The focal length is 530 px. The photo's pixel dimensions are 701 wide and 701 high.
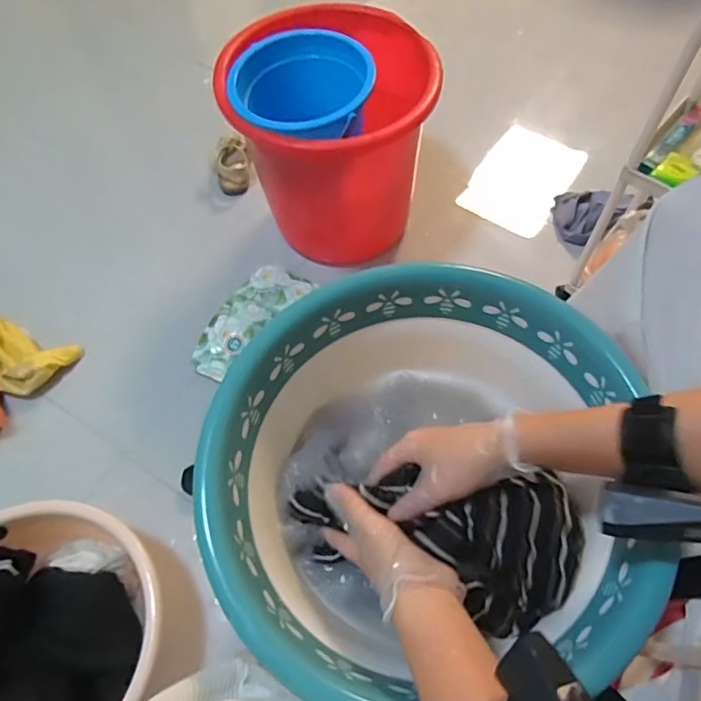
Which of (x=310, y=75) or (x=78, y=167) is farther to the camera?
(x=78, y=167)

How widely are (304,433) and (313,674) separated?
0.752 ft

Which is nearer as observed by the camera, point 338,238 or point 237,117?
point 237,117

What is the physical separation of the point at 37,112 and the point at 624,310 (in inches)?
67.41

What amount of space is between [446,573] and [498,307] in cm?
24.8

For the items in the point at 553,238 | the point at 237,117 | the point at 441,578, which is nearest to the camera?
the point at 441,578

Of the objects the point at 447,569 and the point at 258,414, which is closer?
the point at 447,569

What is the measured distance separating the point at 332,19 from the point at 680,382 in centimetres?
78.3

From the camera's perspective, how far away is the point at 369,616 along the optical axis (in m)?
0.461

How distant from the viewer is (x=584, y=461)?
0.368 metres

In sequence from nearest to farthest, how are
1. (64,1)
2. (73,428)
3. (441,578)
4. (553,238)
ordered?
(441,578) < (73,428) < (553,238) < (64,1)

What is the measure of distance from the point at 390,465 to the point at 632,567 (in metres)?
0.202

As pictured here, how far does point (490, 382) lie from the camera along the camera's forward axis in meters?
0.553

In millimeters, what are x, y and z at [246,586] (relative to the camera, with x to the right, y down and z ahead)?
(-74, 171, 379)

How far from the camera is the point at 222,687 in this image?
0.382 m

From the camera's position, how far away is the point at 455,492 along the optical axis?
0.403m

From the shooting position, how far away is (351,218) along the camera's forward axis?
913 millimetres

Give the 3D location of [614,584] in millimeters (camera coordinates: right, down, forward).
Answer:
(204, 181, 386)

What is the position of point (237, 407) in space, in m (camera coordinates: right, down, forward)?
(-0.092, 0.048, 0.446)

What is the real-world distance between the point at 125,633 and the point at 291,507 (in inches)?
13.95

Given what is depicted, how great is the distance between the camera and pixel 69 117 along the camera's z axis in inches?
64.82

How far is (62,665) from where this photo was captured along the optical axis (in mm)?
607

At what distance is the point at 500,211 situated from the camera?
6.794ft
